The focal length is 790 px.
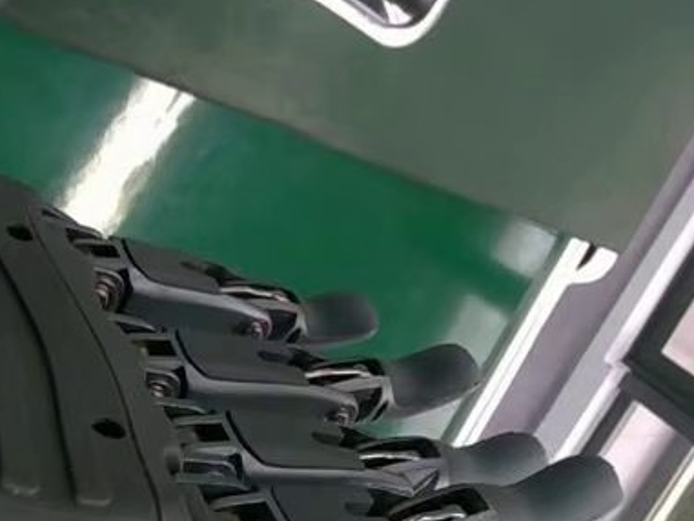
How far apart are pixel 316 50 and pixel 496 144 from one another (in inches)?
6.01

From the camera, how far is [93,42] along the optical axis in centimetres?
29.6

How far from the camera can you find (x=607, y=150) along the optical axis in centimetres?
53.4

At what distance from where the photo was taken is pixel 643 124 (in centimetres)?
54.2

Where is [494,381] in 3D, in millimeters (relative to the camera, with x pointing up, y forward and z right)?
(-110, 715, 136)

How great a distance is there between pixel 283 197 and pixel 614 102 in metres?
0.229

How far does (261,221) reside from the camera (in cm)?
47.8

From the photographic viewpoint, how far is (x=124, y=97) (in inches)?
15.32

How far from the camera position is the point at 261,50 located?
1.099 feet

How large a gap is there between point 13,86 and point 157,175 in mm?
86

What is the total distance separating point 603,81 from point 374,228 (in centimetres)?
18.1

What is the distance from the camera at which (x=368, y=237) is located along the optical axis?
53.8 cm

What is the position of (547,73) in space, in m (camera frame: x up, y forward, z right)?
(0.111, 0.451, 0.119)

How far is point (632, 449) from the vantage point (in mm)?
2683

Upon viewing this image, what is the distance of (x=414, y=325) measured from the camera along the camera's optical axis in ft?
2.007

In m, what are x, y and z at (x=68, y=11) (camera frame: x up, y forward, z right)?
(0.088, 0.284, -0.097)
